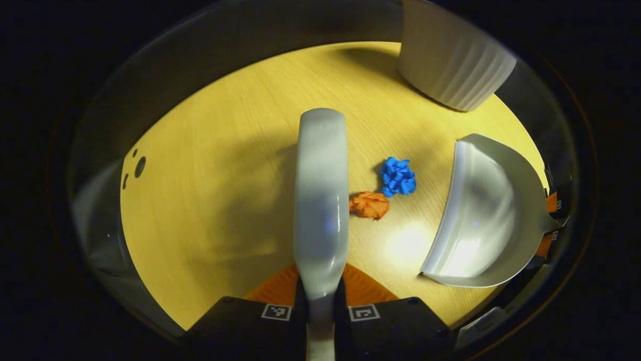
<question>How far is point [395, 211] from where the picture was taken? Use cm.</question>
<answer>15.3 centimeters</answer>
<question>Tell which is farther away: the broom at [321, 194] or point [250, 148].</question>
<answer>Point [250, 148]</answer>
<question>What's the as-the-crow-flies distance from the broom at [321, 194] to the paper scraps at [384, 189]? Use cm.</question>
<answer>8.2 centimeters</answer>
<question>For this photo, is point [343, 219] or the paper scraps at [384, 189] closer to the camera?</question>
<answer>Point [343, 219]</answer>
